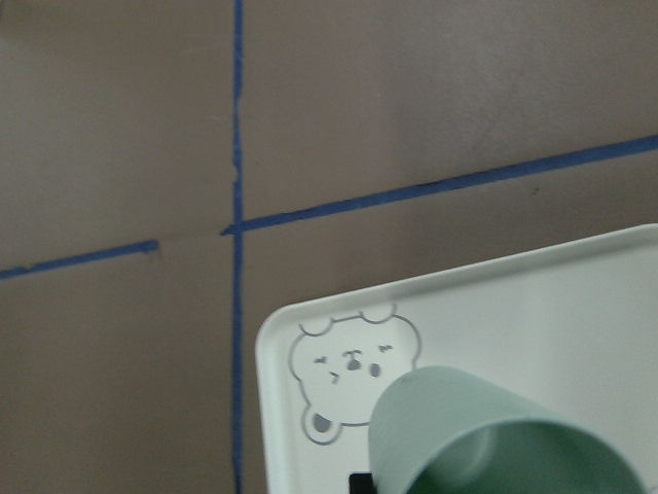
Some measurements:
What's the depth of the point at 498,303 in this frame? No need to be exact. Don't use digits.
Three hundred twenty-six millimetres
Between the point at 498,303 and the point at 146,72, how far is it? No need to be exact. Don't use digits.
Four hundred twenty-four millimetres
Now determine: the point at 414,20 or the point at 498,199, which is farther from the camera?
The point at 414,20
I'm trying to figure out if the point at 584,89 or the point at 146,72 is closer to the camera. Which?
The point at 584,89
Quick one: depth of the point at 402,327? No need to be exact. Don't use digits.
Three hundred forty-six millimetres
